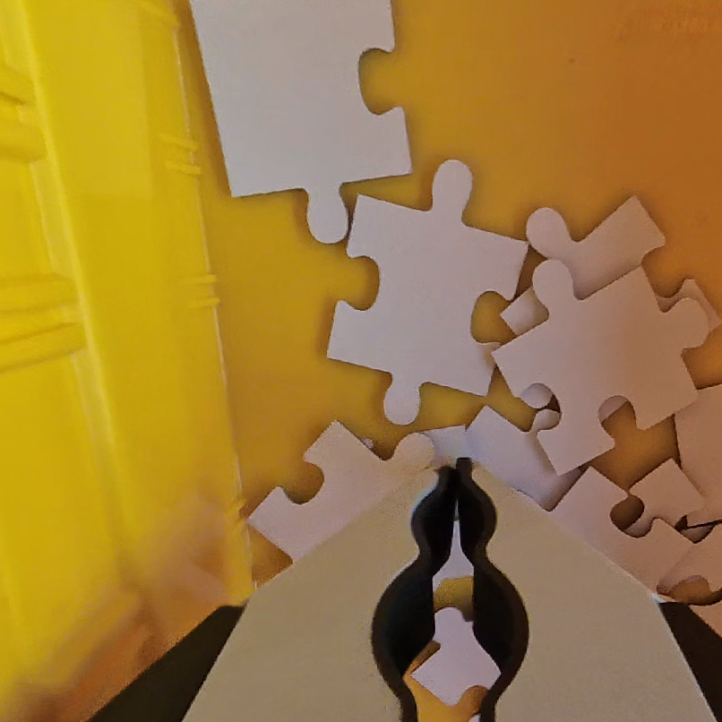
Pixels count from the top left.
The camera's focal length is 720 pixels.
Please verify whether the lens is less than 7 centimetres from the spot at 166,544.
No

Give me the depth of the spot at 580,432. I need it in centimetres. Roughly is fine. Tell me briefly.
From where the picture was taken, the spot at 580,432 is about 15 centimetres away.

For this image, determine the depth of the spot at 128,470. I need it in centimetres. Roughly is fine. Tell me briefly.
The spot at 128,470 has a depth from the camera of 12 centimetres.

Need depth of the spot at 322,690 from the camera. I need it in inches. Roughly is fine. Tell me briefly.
Seen from the camera, the spot at 322,690 lies at a depth of 3 inches.

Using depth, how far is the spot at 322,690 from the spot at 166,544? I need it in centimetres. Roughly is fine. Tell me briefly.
A string stretched from the spot at 322,690 to the spot at 166,544 would measure 6 centimetres.

